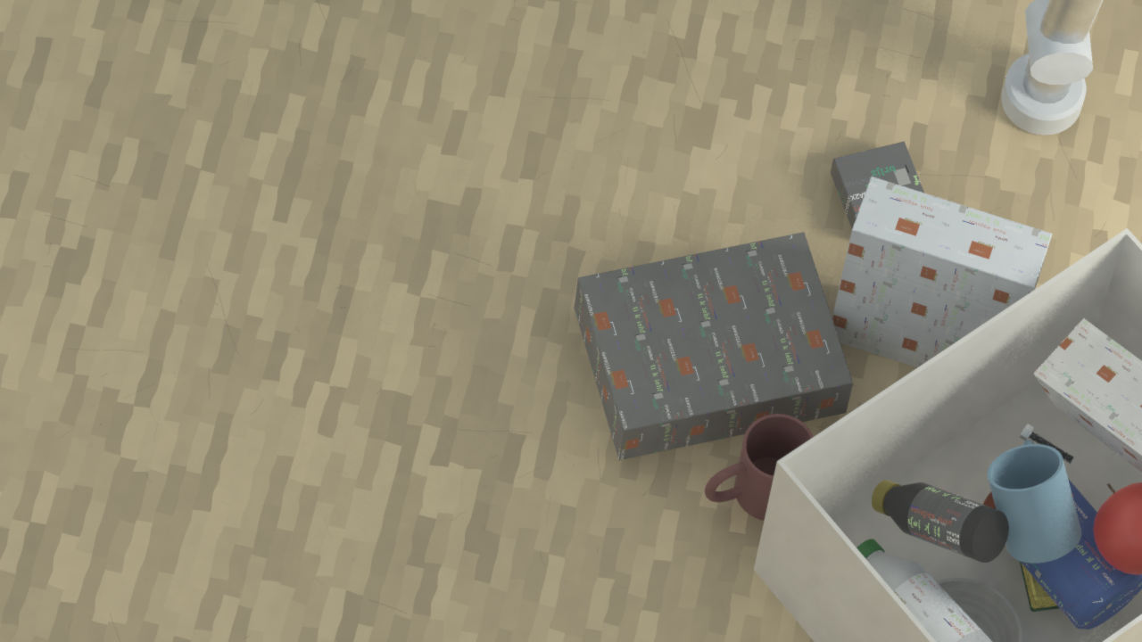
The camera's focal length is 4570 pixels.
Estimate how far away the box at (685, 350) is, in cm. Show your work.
True span: about 22.5 cm
Edges: (592, 370), (832, 320)
Apparent span = sqrt((832 - 592)^2 + (370 - 320)^2) = 245 px
Distance from the camera = focal length * true span / apparent span = 4570 * 22.5 / 245 = 419.7 cm
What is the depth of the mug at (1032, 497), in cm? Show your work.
True span: about 10.4 cm
Edges: (1019, 446), (1049, 560)
Apparent span = sqrt((1049 - 1019)^2 + (560 - 446)^2) = 118 px
Distance from the camera = focal length * true span / apparent span = 4570 * 10.4 / 118 = 402.8 cm
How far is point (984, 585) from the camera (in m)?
4.113
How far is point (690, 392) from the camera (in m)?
4.154
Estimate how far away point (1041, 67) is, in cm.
427.4
